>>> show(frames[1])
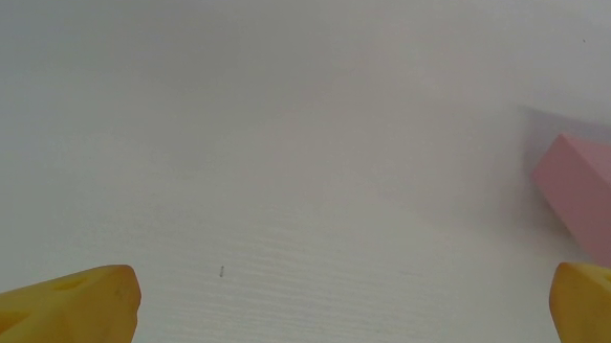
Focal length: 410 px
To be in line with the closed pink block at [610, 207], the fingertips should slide 15 cm right.
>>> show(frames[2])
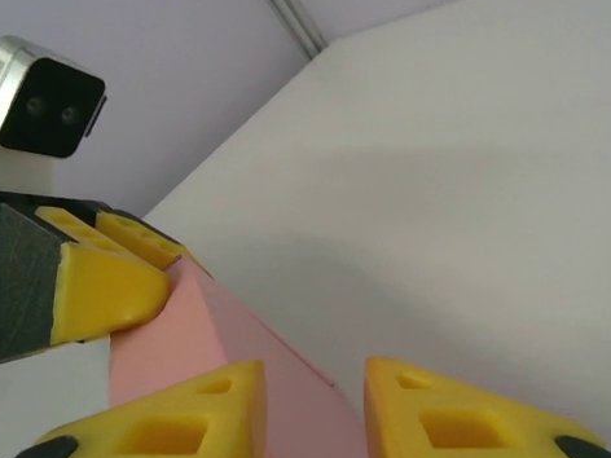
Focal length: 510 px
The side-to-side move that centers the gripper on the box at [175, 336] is 4 cm left.
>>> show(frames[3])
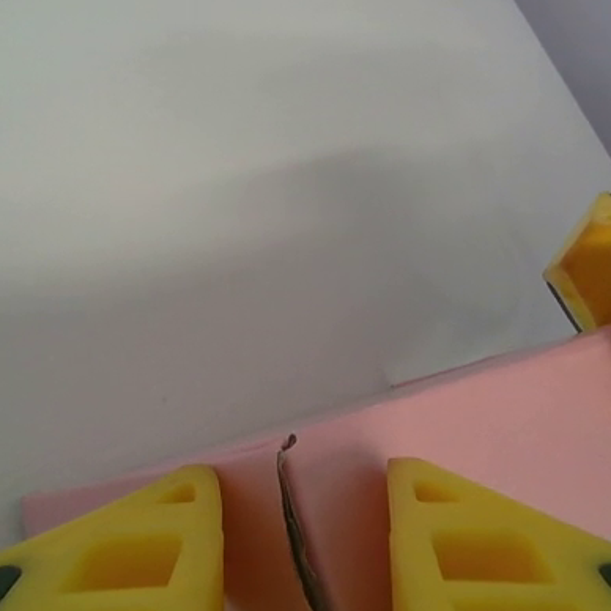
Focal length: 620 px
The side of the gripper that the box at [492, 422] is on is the right.
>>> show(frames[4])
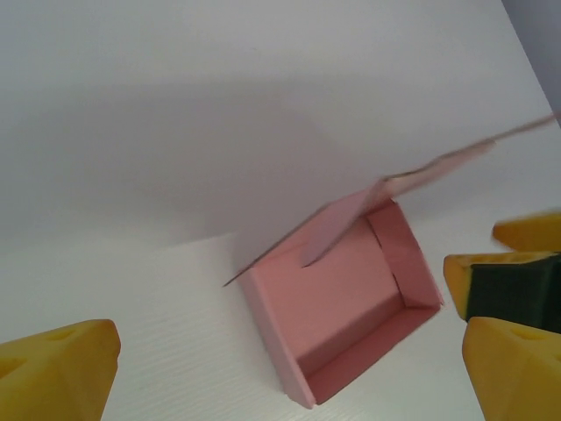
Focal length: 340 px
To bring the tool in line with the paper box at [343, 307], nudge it right.
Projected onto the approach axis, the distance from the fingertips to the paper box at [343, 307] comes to 16 cm.
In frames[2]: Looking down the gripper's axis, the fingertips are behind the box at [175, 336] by 5 cm.
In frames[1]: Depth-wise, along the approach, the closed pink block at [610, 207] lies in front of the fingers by 12 cm.
